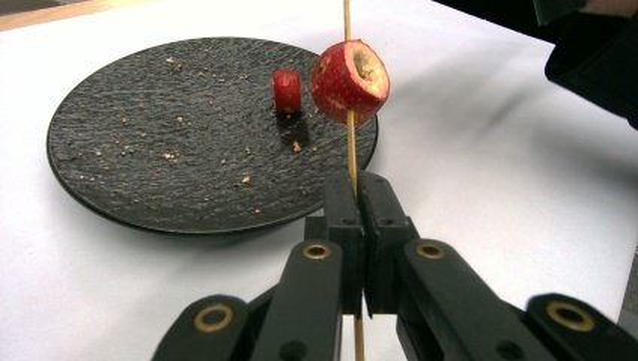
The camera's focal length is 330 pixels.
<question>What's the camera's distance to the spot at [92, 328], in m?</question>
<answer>It's about 0.144 metres away.</answer>
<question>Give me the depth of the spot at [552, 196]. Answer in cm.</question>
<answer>Maybe 22.7 centimetres.</answer>
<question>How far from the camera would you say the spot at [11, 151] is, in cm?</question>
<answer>Looks like 20.9 centimetres.</answer>
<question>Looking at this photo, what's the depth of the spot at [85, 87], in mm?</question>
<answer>The spot at [85, 87] sits about 221 millimetres away.</answer>
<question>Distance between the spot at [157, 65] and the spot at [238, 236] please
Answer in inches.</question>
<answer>Roughly 6.6 inches.</answer>
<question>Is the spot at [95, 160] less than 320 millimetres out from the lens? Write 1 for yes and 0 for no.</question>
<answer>1</answer>
